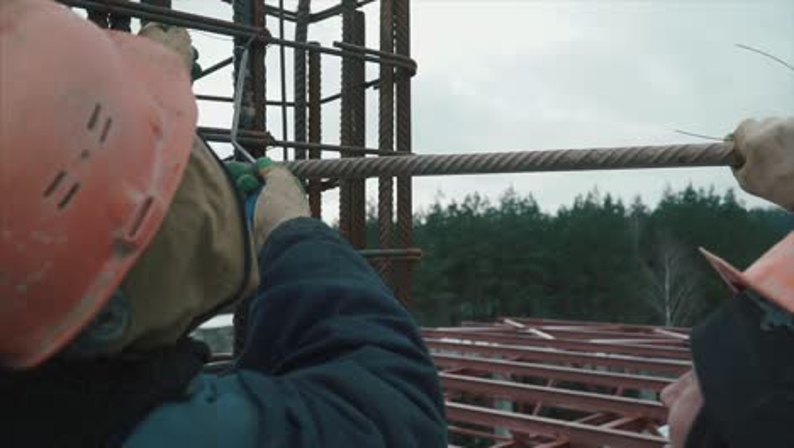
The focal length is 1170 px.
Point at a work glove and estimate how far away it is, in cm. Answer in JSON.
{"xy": [268, 196], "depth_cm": 190.8}
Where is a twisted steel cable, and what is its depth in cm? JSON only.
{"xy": [521, 160], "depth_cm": 196.6}
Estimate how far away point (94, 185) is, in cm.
155.3
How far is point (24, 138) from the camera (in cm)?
151.5
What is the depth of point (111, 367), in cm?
160.8
